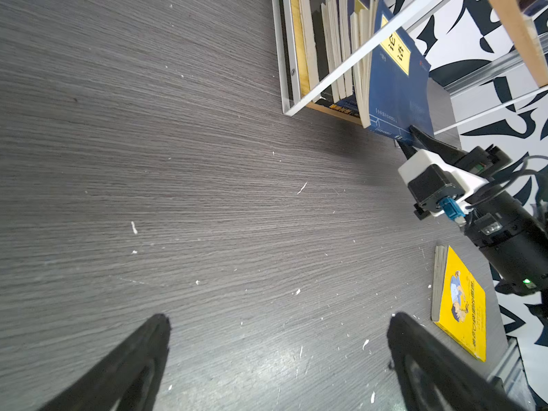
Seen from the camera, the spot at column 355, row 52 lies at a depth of 20.2 cm.
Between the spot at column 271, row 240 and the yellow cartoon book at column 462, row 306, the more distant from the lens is the yellow cartoon book at column 462, row 306.
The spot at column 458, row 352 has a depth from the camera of 45.1 cm.
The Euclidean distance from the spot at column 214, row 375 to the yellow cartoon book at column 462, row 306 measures 51.4 cm.
